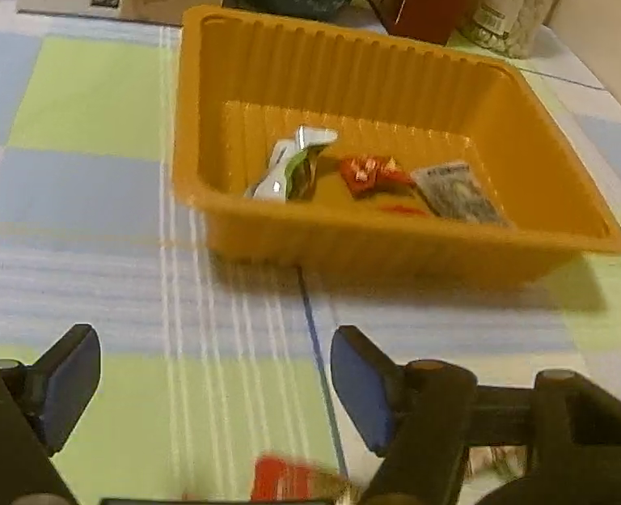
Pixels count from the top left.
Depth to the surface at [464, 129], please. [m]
0.477 metres
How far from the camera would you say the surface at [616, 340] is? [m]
0.370 metres
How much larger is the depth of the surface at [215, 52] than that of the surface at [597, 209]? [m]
0.054 metres
